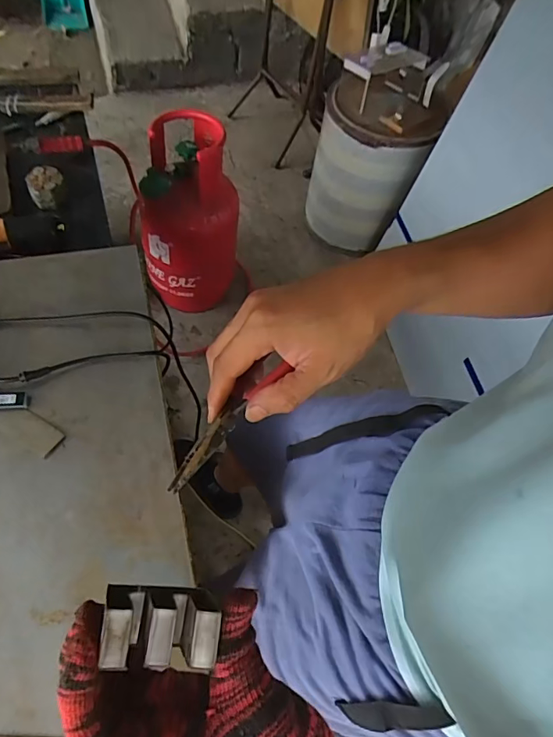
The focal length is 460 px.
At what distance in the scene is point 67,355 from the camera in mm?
617

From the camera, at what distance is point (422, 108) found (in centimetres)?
161.2

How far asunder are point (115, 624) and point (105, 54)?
2.682 metres

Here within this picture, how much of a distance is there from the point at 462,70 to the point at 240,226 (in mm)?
1241

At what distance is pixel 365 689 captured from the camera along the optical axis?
1.286ft

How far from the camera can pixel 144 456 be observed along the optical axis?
54.3 cm

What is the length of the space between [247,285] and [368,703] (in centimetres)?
145.2

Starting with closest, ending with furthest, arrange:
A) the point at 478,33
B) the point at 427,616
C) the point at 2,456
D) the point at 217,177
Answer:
the point at 427,616 < the point at 2,456 < the point at 217,177 < the point at 478,33

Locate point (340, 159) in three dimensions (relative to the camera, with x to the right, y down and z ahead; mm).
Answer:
(197, -663, 1568)

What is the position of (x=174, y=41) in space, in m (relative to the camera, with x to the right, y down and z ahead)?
(-0.479, -1.488, 2.224)

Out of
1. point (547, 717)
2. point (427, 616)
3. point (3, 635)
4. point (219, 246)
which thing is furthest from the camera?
point (219, 246)

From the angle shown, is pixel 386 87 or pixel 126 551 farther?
pixel 386 87

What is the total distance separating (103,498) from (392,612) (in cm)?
32.8

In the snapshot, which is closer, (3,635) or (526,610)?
(526,610)

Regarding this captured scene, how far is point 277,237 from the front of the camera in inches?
74.06

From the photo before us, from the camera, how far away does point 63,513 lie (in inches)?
19.22

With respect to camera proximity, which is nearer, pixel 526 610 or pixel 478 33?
pixel 526 610

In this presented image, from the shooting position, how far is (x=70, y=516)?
488 millimetres

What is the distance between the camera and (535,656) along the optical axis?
0.885ft

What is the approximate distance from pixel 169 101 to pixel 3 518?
231.1 centimetres

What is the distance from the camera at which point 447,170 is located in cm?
162.8

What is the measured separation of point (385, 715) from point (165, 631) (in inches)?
11.39

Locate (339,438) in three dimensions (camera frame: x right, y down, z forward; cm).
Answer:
(7.5, 8.8, 56.6)
